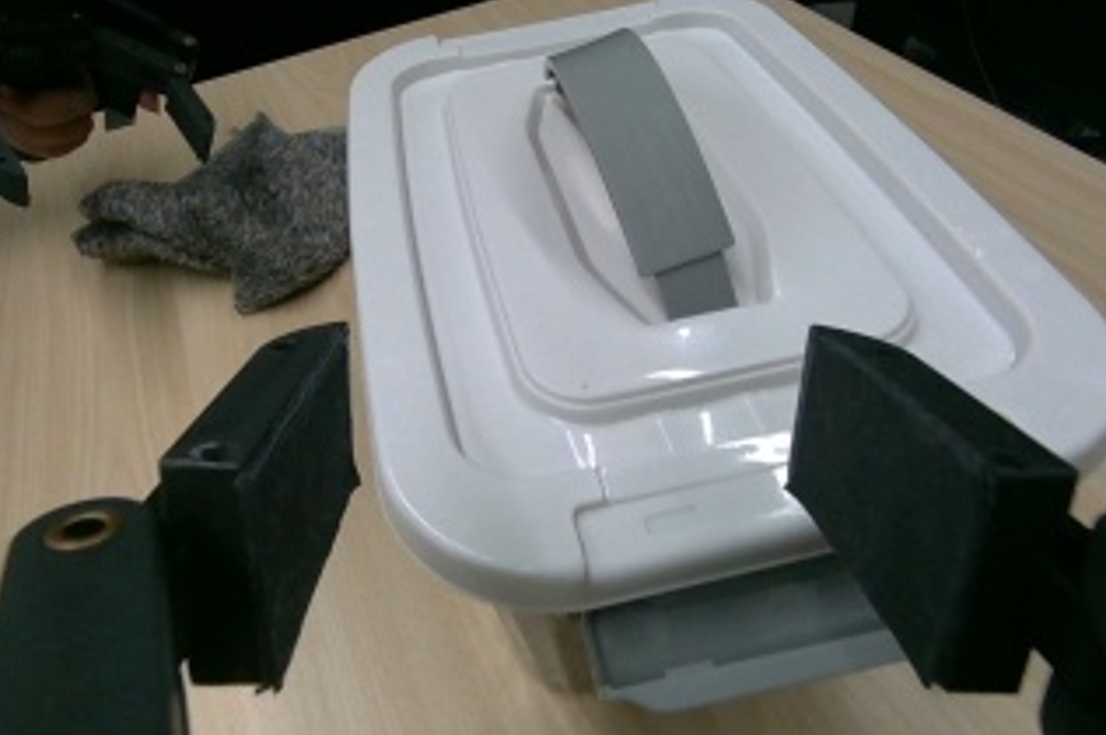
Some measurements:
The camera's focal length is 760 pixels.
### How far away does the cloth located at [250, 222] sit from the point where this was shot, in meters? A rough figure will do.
0.40

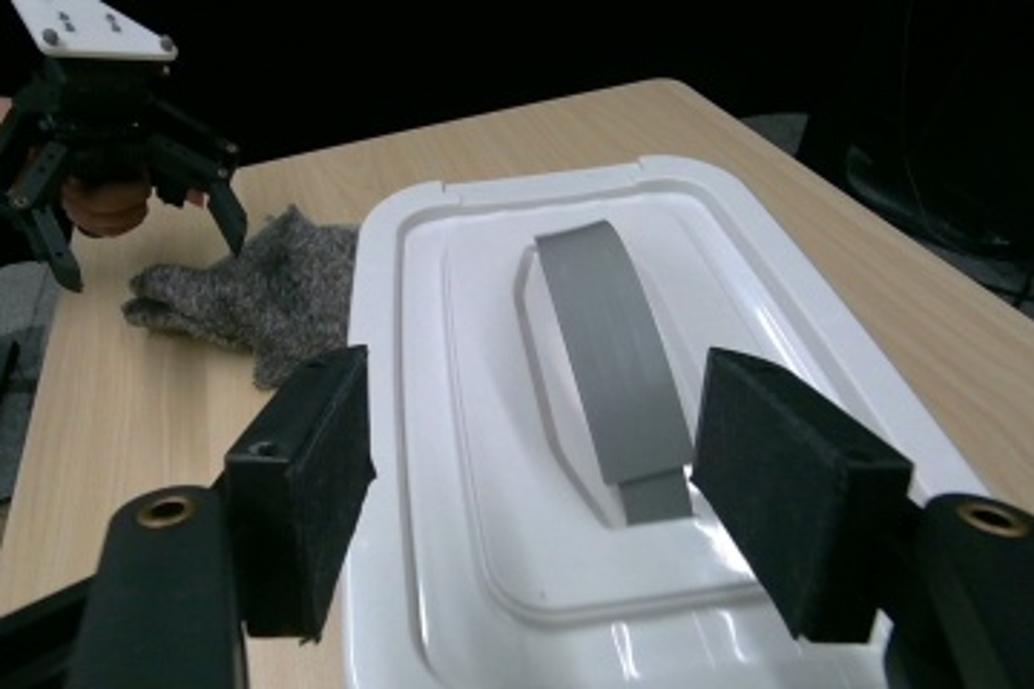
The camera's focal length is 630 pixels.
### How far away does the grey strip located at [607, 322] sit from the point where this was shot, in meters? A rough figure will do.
0.17

